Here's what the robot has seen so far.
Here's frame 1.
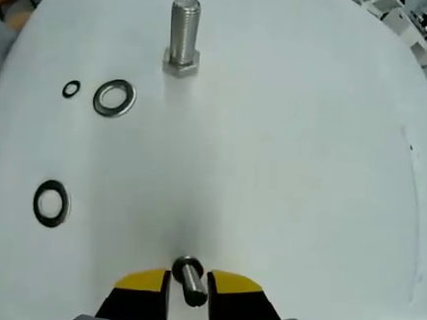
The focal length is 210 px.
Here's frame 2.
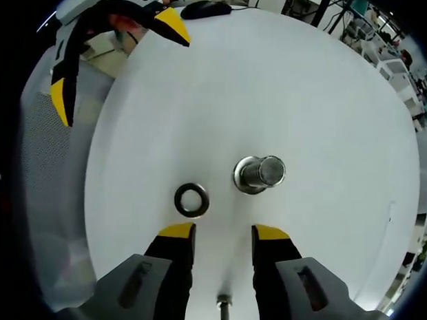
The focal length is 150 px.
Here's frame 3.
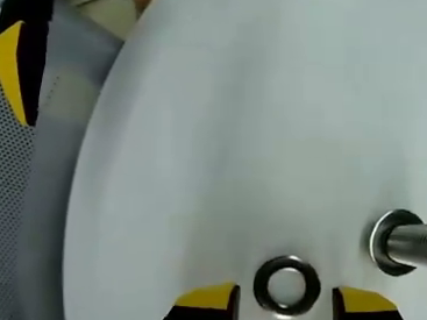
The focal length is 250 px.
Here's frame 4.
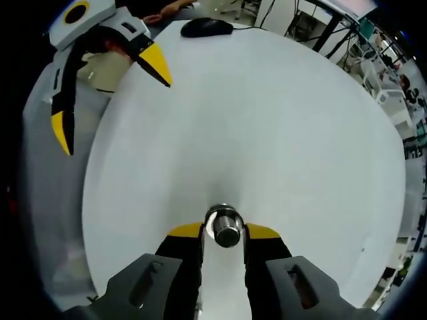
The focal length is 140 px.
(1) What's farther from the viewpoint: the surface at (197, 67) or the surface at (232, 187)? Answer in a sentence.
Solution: Out of the surface at (197, 67) and the surface at (232, 187), the one further from the camera is the surface at (197, 67).
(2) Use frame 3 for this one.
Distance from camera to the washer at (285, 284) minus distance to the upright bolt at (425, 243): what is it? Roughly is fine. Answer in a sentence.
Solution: Seen from the camera, the washer at (285, 284) lies further off than the upright bolt at (425, 243) by about 0.06 m.
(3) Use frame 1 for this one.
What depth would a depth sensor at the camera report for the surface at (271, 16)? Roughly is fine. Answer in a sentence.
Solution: The z-distance from the camera to the surface at (271, 16) is 0.23 m.
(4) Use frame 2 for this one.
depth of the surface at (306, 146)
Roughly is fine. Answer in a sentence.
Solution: Looking through the camera, the surface at (306, 146) is about 0.14 m away.
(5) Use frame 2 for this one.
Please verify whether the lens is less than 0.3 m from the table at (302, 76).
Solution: yes
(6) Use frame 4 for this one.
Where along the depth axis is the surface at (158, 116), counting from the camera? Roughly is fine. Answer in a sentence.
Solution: Looking through the camera, the surface at (158, 116) is about 0.17 m away.
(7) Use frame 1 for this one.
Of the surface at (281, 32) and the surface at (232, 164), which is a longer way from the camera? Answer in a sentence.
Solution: Of the surface at (281, 32) and the surface at (232, 164), the camera is farther from the surface at (281, 32).
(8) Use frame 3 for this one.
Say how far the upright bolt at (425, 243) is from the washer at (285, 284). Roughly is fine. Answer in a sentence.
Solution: As the crow flies, the upright bolt at (425, 243) to the washer at (285, 284) is 0.08 m.
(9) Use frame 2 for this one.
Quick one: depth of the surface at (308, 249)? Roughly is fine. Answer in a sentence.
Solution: The surface at (308, 249) lies at roughly 0.12 m from the camera.
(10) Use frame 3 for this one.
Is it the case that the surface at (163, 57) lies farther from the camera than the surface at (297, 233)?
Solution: yes
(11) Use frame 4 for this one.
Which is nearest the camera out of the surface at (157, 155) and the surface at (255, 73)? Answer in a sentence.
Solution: Between the surface at (255, 73) and the surface at (157, 155), the nearer to the camera turns out to be the surface at (157, 155).
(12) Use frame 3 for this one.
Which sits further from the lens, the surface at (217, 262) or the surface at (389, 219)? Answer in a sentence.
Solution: Out of the surface at (389, 219) and the surface at (217, 262), the one further from the camera is the surface at (217, 262).
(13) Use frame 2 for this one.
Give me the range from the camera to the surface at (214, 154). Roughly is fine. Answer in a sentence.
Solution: The image puts the surface at (214, 154) at a depth of 0.15 m.
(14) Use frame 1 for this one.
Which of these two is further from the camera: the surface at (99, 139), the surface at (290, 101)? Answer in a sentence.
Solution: Between the surface at (99, 139) and the surface at (290, 101), the object deeper in the scene is the surface at (290, 101).
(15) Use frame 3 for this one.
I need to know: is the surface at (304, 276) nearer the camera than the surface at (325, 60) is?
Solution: yes
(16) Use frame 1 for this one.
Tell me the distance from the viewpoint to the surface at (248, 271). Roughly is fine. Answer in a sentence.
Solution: In camera coordinates, the surface at (248, 271) has a depth of 0.13 m.
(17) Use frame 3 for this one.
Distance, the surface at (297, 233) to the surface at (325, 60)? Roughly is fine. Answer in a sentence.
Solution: Measured in 3D, the distance from the surface at (297, 233) to the surface at (325, 60) is 0.11 m.
